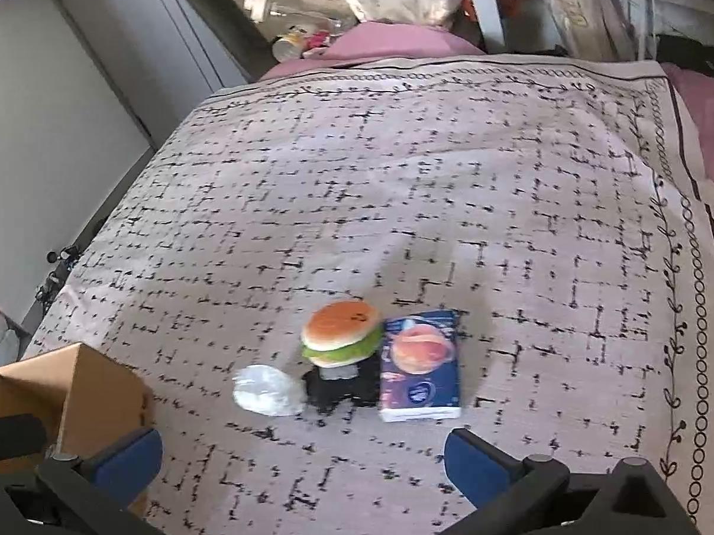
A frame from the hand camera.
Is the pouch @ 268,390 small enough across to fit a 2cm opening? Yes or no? no
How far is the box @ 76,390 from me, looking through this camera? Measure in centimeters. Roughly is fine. approx. 30cm
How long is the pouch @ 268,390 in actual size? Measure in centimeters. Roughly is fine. approx. 5cm
